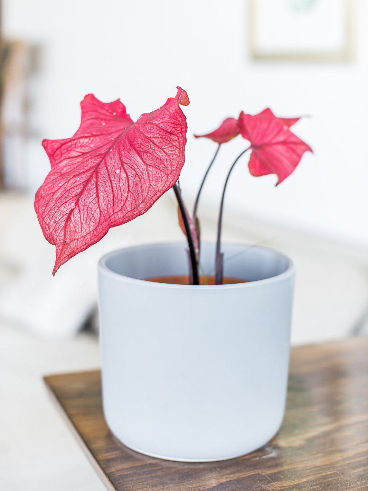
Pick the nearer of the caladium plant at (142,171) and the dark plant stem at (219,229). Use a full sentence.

Checking the caladium plant at (142,171) against the dark plant stem at (219,229), the one with less depth is the caladium plant.

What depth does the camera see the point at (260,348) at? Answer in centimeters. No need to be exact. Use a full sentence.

The point at (260,348) is at a depth of 62 centimeters.

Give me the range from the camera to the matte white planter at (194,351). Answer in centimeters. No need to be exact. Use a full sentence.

The matte white planter at (194,351) has a depth from the camera of 61 centimeters.

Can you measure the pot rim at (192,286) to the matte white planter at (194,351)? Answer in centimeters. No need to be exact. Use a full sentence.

Measured in 3D, the distance from the pot rim at (192,286) to the matte white planter at (194,351) is 5 centimeters.

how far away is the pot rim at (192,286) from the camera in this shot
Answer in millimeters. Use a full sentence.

The pot rim at (192,286) sits 599 millimeters from the camera.

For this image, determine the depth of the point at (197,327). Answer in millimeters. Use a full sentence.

From the viewpoint of this photo, the point at (197,327) is 604 millimeters away.

